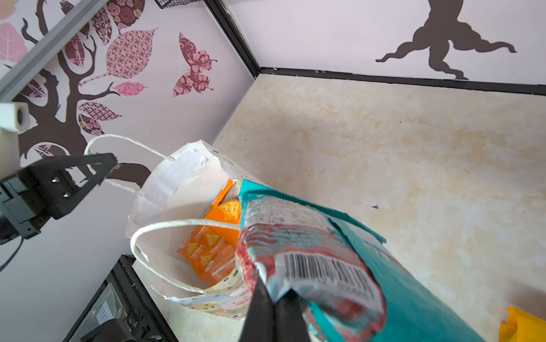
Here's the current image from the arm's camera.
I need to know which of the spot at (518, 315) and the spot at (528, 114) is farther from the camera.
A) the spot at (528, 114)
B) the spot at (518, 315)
A) the spot at (528, 114)

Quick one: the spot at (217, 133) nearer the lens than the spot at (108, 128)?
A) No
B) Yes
A) No

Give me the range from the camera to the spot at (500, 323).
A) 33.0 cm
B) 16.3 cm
A) 33.0 cm

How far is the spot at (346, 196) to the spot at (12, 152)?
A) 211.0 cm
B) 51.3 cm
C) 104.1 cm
B) 51.3 cm

